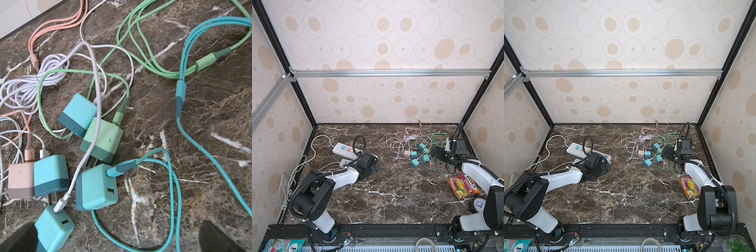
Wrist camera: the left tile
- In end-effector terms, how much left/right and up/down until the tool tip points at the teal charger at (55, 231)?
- 7.3 centimeters left, then 9.6 centimeters down
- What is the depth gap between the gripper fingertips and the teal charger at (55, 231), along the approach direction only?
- 6.7 centimeters
